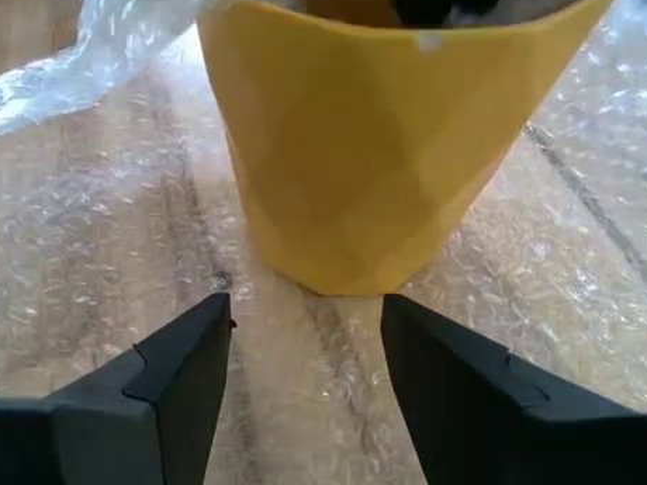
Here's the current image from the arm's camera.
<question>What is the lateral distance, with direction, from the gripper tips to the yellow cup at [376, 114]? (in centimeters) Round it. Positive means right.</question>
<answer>1</answer>
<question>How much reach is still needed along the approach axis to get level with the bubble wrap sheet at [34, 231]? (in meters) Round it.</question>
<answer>0.07</answer>
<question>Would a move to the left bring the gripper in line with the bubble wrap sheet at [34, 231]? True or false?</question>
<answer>true</answer>
